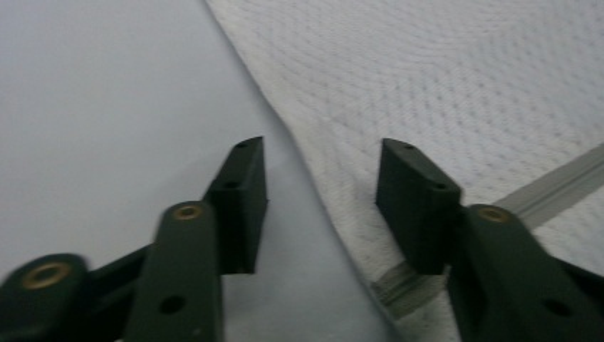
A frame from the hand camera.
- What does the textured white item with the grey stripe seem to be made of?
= Woven fabric
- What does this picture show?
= A black two-fingered gripper is held open over the edge of a textured white cloth with a grey stripe, which lies on a smooth pale surface.
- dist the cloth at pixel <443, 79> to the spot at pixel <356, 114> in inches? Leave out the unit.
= 1.7
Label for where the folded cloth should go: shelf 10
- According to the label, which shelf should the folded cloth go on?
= Shelf 10
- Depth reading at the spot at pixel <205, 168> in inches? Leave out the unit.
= 4.6
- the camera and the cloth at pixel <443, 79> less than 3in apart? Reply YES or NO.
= NO
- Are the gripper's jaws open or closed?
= Open
